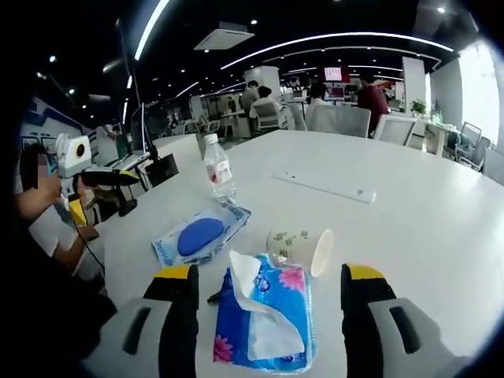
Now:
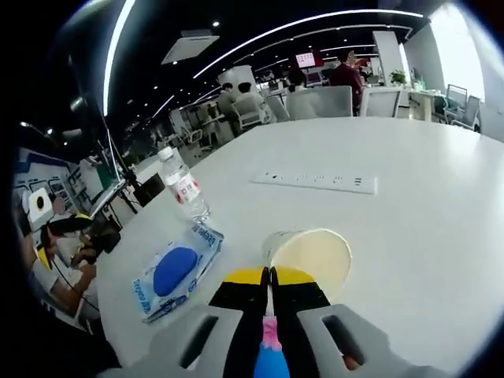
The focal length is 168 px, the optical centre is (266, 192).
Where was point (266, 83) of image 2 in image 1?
[290, 88]
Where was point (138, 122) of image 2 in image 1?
[158, 101]
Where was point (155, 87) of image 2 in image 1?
[182, 71]
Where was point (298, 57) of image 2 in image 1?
[326, 69]
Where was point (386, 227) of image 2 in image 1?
[375, 228]
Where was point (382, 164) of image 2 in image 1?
[382, 183]
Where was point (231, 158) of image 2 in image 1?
[253, 154]
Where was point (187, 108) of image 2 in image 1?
[207, 96]
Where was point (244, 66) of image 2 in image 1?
[272, 67]
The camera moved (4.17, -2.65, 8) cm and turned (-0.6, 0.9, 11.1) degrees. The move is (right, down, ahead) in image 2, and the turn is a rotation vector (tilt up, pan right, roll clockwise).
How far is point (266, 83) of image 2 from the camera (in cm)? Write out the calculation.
Match in image 1: (290, 88)
Lens distortion: too large to triangulate
Estimated depth ≈ 329.8 cm
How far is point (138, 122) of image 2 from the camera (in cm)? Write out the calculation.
Match in image 1: (158, 101)
Lens distortion: too large to triangulate
Estimated depth ≈ 392.7 cm
